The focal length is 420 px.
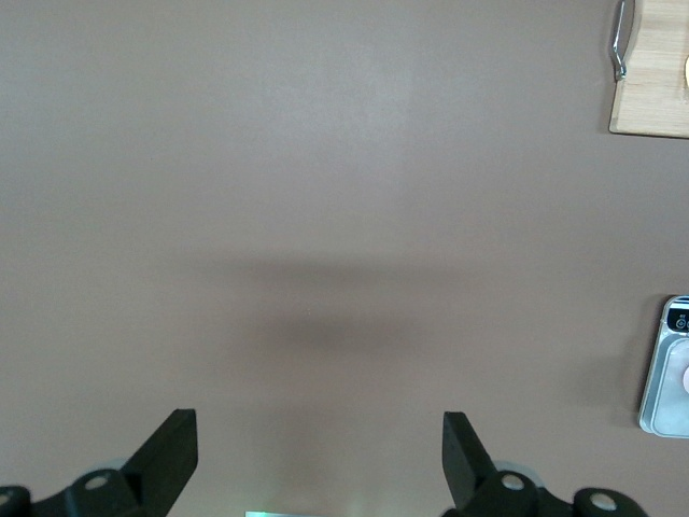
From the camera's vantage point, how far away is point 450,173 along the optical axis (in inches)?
21.02

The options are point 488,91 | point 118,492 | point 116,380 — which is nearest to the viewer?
point 118,492

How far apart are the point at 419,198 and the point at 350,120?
0.132 m

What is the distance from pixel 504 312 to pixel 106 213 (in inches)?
21.77

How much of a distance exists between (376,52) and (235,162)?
0.726 feet

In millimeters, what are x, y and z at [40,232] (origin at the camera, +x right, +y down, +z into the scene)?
(-414, -42, 556)

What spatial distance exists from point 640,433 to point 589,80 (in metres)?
0.503

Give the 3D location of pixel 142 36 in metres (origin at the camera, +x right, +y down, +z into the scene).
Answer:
(-0.250, -0.276, 0.503)

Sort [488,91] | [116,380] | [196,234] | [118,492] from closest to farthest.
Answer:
[118,492] < [488,91] < [196,234] < [116,380]

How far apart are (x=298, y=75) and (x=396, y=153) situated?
0.154 m

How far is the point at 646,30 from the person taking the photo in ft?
1.614

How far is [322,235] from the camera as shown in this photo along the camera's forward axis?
553mm

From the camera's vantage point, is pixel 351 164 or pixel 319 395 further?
pixel 319 395

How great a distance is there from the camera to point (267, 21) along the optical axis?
19.61 inches

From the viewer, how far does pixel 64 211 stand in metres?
0.550

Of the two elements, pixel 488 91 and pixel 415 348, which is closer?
pixel 488 91

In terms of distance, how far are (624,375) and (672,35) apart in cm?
44.1

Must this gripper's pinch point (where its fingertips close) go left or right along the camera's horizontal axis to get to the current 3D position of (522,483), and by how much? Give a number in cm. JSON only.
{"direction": "right", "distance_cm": 5.3}

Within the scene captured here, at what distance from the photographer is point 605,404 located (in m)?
0.599

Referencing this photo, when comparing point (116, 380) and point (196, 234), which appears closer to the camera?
point (196, 234)

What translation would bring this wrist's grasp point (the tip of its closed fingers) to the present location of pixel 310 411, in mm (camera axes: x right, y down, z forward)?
(-44, 155, 444)

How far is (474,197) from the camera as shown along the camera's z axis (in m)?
0.540

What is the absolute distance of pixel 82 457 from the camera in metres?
0.629

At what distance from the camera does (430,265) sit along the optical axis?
559mm

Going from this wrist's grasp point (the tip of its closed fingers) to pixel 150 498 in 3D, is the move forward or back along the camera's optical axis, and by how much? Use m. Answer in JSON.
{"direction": "back", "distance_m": 0.047}

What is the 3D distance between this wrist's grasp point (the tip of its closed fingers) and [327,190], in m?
0.408

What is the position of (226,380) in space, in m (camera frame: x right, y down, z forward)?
(-0.175, 0.169, 0.599)
